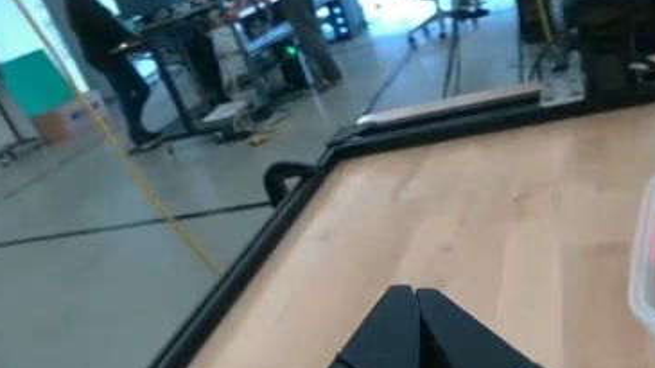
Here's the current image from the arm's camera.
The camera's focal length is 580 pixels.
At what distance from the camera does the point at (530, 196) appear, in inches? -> 21.4 inches.
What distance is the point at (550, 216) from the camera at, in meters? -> The depth is 0.504 meters.
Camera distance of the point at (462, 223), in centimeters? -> The point at (462, 223) sits about 54.4 centimeters away.
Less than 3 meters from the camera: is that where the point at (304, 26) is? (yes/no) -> no
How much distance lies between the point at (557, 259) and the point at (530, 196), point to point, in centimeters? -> About 11.3 centimeters, straight-line.
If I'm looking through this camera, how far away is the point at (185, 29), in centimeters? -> It's 443.0 centimeters away.
